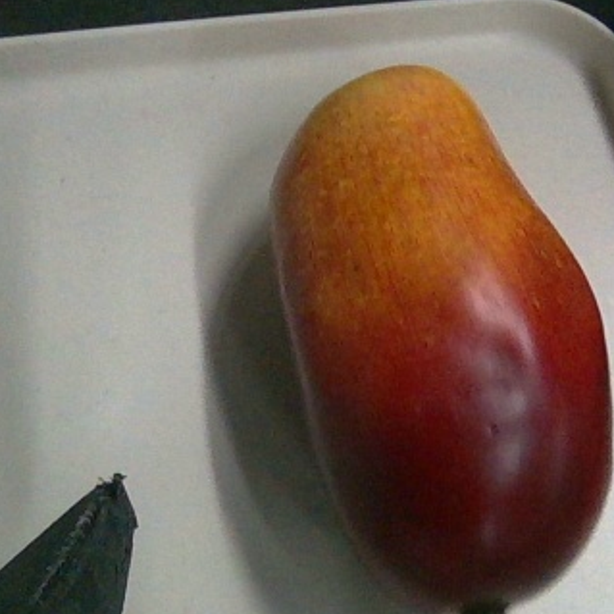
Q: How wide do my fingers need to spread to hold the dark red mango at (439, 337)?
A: 5.4 cm
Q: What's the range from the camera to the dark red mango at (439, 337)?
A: 12.5 cm, roughly.
